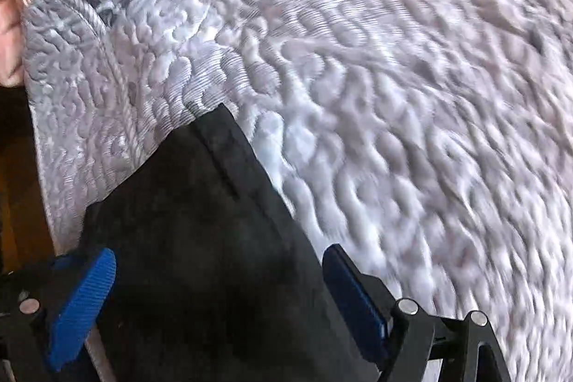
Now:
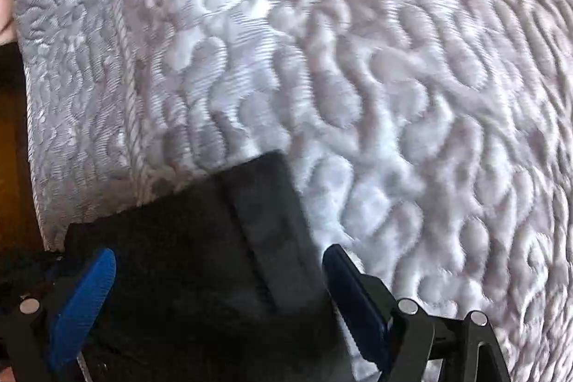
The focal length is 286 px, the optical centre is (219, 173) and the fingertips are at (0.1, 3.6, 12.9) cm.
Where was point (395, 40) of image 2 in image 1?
[296, 33]
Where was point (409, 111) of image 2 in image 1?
[312, 72]
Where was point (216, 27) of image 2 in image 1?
[183, 50]
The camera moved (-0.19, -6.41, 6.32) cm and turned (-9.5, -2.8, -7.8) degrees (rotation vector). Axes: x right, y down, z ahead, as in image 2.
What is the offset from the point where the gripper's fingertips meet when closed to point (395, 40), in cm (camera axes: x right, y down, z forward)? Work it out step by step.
In image 1: (296, 33)
Lens distortion: too large to triangulate
Depth by eye ≈ 11.3 cm
Right of the camera ≈ 9.0 cm
Down from the camera ≈ -6.8 cm
From the fingertips = (right, down, depth) - fingertips = (9.0, -6.8, 11.3) - (0.1, 3.6, 12.9) = (8.9, -10.4, -1.6) cm
Between the fingers? no
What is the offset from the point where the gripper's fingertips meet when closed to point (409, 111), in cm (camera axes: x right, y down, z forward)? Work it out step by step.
In image 1: (312, 72)
Lens distortion: large, but it mostly cancels out here
Corrected for the turn = (312, 72) rotated by (9.5, 2.8, 7.8) degrees = (353, 29)
Disparity in y = 29 - 111 = -82 px
Pixels from centre = 29 - 173 = -144 px
Depth = (focal length × move down - pixels from centre × move ahead) / disparity = (286 × (-6.41) - (-144) × 6.32) / (-82) = (-1833.26 - (-910.08)) / (-82) = -923.18 / (-82) = 11.3 cm
Right of the camera ≈ 9.2 cm
Down from the camera ≈ -3.0 cm
From the fingertips = (right, down, depth) - fingertips = (9.2, -3.0, 11.3) - (0.1, 3.6, 12.9) = (9.1, -6.6, -1.6) cm
Between the fingers? no
